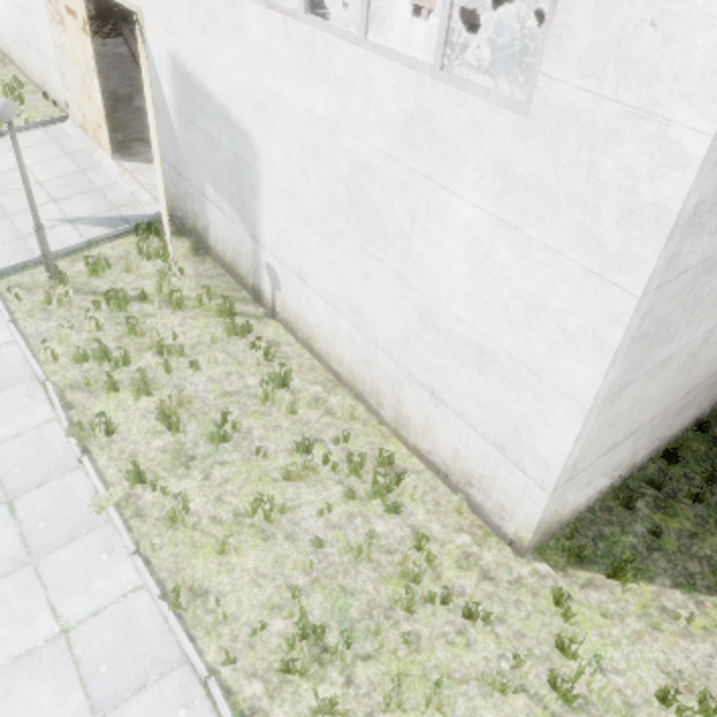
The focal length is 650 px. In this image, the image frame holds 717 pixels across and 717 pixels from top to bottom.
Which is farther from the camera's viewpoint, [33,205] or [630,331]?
[33,205]

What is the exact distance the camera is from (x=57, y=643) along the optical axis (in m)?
6.79

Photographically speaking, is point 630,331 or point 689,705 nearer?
point 630,331

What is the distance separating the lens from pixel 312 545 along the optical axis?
796 cm

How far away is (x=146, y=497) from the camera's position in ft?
26.9

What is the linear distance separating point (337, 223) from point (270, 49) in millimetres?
2354

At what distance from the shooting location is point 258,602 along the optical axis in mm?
7415

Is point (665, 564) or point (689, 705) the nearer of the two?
point (689, 705)

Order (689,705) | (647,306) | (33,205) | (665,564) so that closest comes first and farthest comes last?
(647,306) → (689,705) → (665,564) → (33,205)

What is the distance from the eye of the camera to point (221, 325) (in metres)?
10.7

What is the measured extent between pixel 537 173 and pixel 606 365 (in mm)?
1774

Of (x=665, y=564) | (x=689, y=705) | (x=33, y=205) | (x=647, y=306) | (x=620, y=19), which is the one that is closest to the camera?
(x=620, y=19)

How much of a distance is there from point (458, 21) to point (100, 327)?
13.9 metres

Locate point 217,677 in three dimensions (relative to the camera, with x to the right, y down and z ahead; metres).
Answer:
(-1.49, 3.26, 6.80)

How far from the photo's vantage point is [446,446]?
8.43 meters

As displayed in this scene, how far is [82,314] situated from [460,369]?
6651mm

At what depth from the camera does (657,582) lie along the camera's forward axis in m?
8.17

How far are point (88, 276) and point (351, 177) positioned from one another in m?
6.06

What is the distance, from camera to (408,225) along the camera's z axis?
724 cm

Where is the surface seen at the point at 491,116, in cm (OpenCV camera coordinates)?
(113, -215, 577)

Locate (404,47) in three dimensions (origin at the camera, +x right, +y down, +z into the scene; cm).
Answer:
(132, -963, 1964)

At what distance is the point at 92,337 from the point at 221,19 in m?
5.31

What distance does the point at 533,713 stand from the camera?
6972mm
